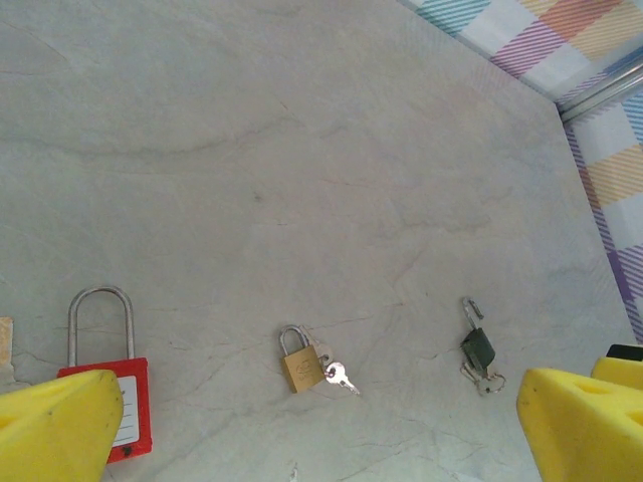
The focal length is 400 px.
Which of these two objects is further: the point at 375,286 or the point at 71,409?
the point at 375,286

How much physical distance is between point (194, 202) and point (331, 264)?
11.4cm

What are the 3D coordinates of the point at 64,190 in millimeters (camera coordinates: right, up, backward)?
(-144, 30, -225)

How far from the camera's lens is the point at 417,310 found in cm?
34.8

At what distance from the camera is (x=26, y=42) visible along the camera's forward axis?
0.792 feet

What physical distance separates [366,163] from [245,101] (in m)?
0.126

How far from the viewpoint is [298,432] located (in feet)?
0.825

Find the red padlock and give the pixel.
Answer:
(129,410)

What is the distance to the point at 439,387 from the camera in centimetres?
33.1

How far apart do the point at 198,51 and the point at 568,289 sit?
0.521m

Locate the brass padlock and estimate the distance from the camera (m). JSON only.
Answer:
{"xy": [299, 363], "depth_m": 0.258}

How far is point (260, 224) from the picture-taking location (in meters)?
0.290

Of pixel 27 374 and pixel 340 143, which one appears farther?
pixel 340 143

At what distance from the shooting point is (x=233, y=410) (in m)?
0.234

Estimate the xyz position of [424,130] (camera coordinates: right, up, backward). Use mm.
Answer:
(126, 131, -458)

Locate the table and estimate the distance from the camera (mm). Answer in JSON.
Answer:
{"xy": [300, 151], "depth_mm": 338}

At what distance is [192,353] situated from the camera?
0.764ft

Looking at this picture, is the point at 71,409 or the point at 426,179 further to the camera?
the point at 426,179

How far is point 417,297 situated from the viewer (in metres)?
0.354

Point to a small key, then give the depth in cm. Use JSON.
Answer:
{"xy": [342, 379], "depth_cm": 27.9}

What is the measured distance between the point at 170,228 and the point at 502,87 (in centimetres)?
59.8
